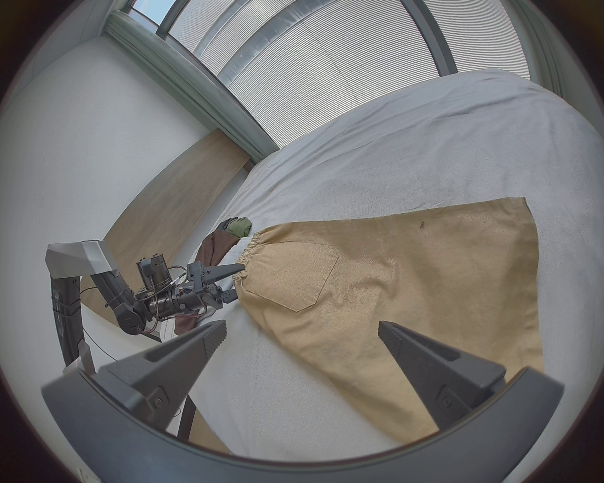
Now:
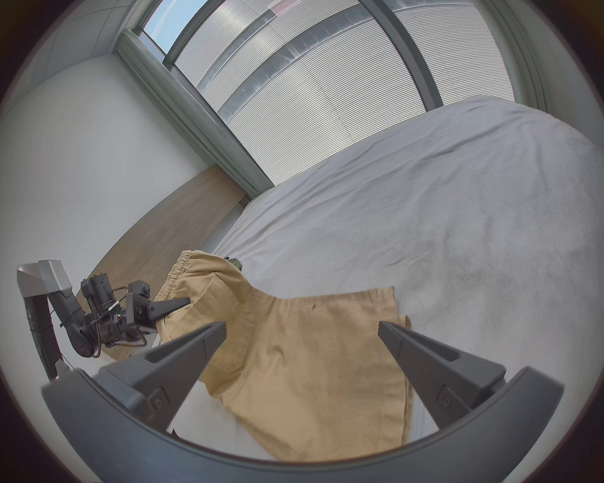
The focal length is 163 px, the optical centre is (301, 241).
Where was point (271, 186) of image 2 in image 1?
[277, 149]
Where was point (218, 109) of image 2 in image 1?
[217, 73]
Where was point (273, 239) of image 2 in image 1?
[284, 195]
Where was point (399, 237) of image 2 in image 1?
[419, 184]
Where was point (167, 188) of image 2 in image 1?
[169, 156]
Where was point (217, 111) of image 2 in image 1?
[216, 75]
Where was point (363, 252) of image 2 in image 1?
[382, 198]
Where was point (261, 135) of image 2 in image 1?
[266, 96]
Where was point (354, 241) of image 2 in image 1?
[372, 190]
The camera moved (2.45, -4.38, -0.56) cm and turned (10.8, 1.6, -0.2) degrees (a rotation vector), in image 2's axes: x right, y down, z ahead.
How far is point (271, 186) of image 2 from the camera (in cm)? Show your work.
Same point in image 1: (277, 149)
Lens distortion: too large to triangulate
Depth ≈ 135.1 cm
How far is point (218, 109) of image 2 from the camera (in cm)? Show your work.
Same point in image 1: (217, 73)
Lens distortion: too large to triangulate
Depth ≈ 103.6 cm
